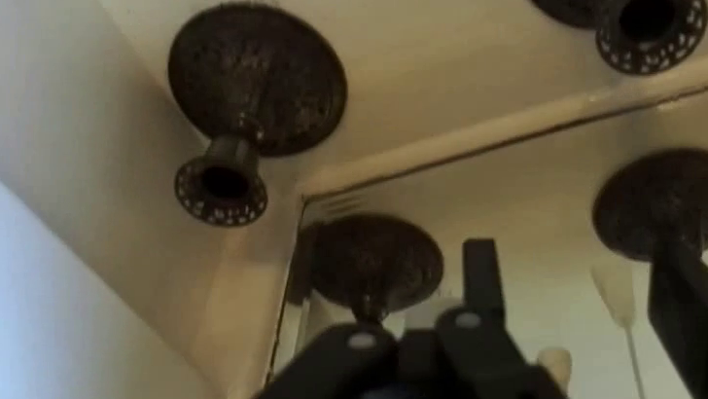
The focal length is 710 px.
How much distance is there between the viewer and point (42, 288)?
0.829 feet

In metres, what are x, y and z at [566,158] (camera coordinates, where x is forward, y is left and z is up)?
(0.398, -0.122, 0.024)

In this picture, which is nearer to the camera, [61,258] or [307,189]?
[61,258]

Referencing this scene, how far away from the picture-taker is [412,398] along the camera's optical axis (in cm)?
11.7

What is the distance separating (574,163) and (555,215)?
43 millimetres

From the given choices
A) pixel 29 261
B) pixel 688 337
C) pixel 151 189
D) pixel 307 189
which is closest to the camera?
pixel 688 337

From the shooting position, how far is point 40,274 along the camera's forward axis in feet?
0.831

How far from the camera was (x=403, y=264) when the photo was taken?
17.91 inches

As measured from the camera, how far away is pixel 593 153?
1.294ft

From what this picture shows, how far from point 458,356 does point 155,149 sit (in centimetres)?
29.6

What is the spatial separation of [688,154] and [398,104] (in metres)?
0.168

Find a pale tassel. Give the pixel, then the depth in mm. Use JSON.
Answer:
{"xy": [617, 294], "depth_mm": 471}

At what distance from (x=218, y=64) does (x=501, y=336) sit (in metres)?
0.283

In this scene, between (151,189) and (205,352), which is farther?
(151,189)

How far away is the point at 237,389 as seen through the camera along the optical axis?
0.333 metres

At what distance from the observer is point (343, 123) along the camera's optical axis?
1.314 ft

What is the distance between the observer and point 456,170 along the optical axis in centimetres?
41.0

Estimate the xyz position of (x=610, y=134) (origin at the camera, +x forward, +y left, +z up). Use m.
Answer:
(0.385, -0.143, 0.036)
